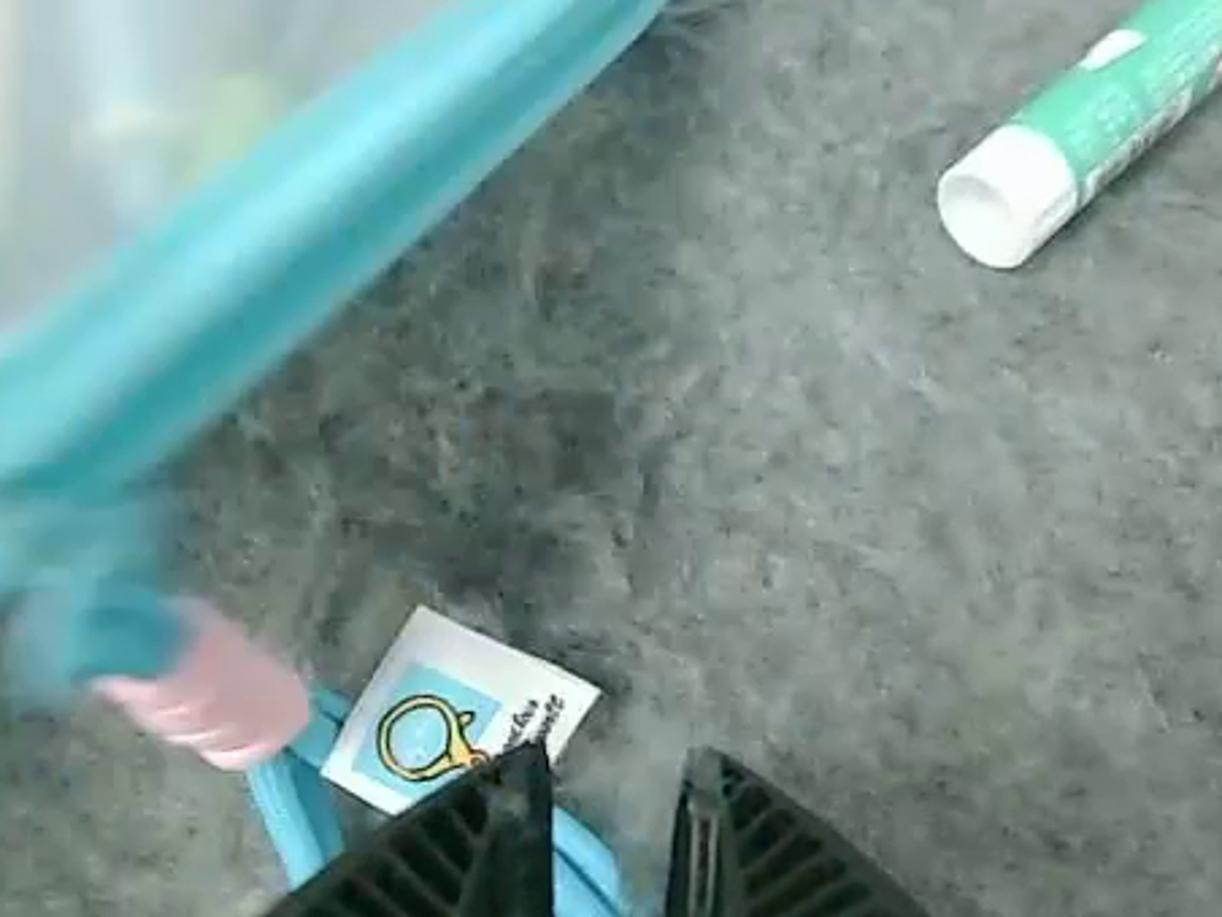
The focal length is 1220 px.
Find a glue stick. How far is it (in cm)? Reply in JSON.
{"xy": [1131, 93], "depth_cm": 20.7}
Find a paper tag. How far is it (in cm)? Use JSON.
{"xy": [458, 718], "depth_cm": 18.7}
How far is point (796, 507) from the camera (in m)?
0.199
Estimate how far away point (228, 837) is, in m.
0.181
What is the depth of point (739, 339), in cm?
20.7
